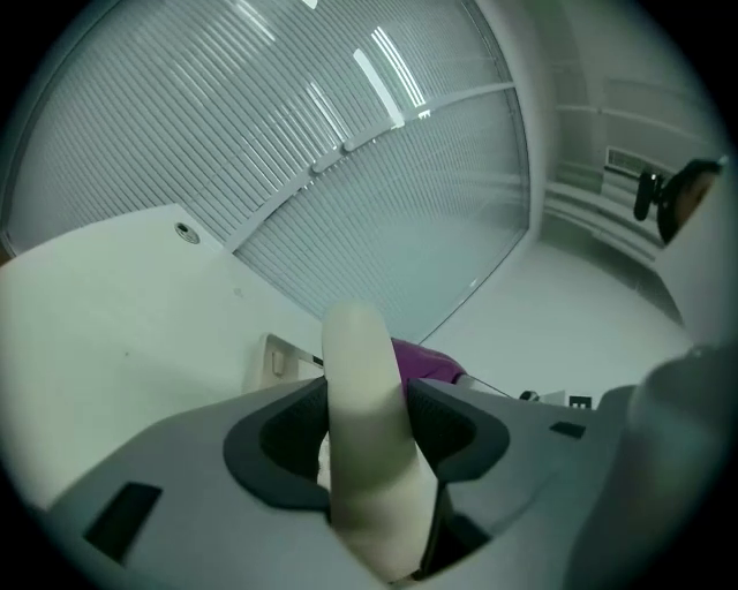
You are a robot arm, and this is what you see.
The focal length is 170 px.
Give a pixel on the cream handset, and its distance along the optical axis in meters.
(360, 392), 0.092 metres
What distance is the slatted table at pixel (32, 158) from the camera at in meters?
I'd need a view that shows the slatted table, and this one doesn't.
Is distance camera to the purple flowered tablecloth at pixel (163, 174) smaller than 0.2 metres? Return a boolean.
I can't spot any purple flowered tablecloth.
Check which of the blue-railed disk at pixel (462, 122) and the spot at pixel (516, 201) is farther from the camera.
I can't spot any blue-railed disk.
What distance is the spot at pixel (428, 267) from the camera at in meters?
0.811 metres or so.
